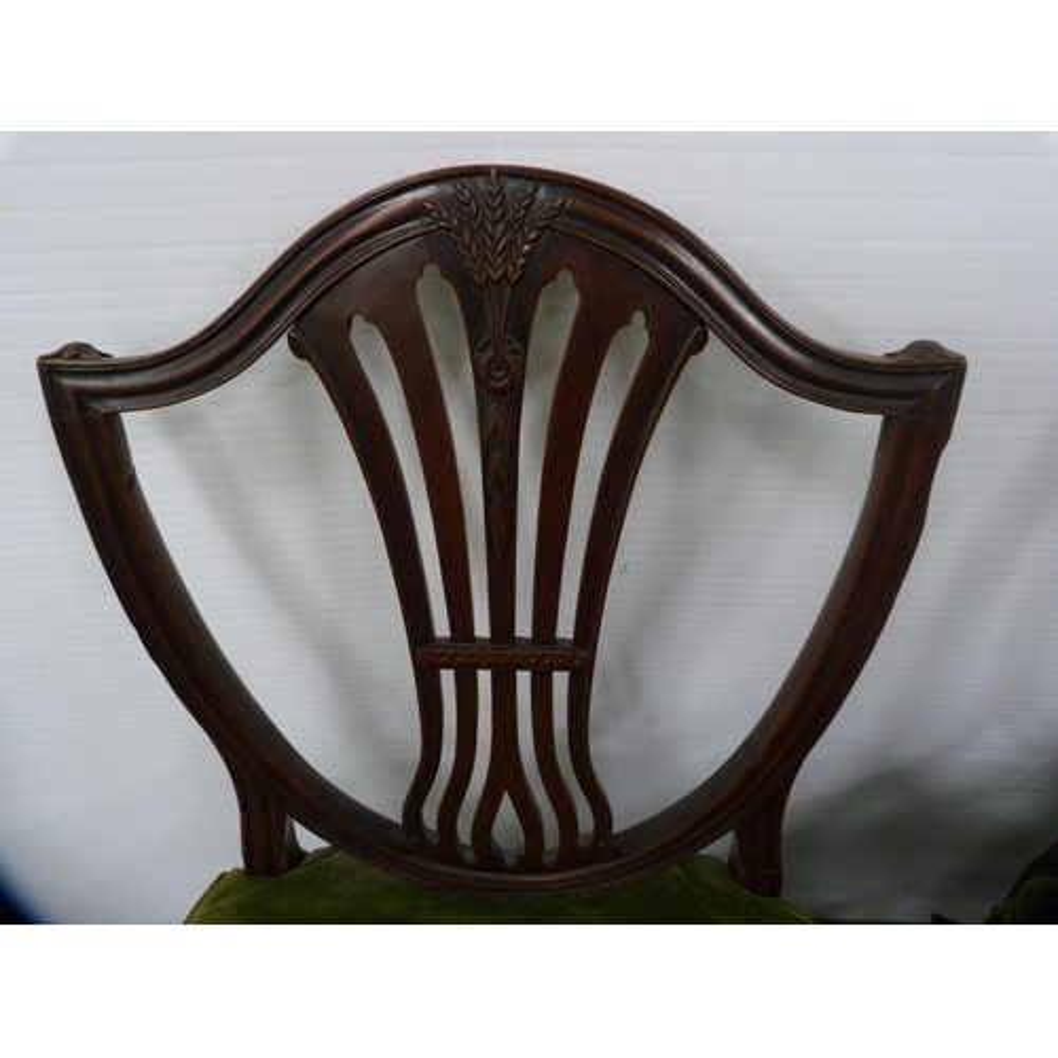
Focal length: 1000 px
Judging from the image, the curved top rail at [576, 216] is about 46 cm long.
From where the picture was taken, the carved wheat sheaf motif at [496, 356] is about 51 cm away.
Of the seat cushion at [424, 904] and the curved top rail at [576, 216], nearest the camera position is the curved top rail.
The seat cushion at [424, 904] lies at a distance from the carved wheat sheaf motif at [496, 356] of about 39 cm.
